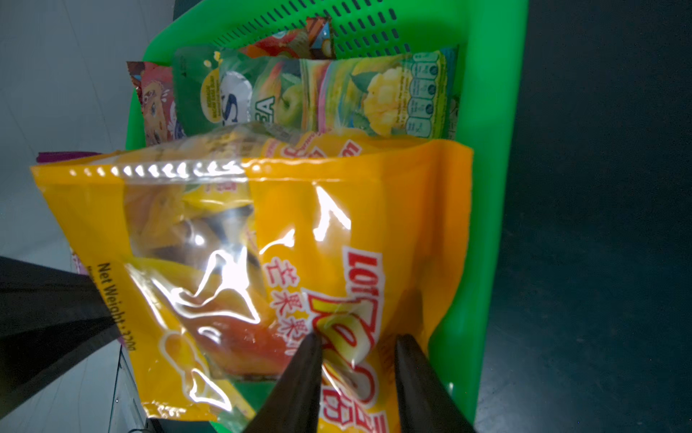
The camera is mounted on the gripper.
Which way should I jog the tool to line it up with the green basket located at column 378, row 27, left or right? right
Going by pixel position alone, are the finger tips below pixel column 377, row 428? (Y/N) N.
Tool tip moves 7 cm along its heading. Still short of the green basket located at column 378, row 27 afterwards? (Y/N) Y
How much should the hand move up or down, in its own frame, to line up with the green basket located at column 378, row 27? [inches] The up/down move of the end effector in its own frame that lines it up with the green basket located at column 378, row 27 is 4.6 in up.
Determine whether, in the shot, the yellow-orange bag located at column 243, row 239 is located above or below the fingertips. The yellow-orange bag located at column 243, row 239 appears above the fingertips in the shot.
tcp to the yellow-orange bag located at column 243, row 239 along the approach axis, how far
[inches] 0.5 in along the approach axis.
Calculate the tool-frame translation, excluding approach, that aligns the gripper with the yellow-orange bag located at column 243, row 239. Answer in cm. The gripper should go 4.2 cm left and 4.1 cm up.
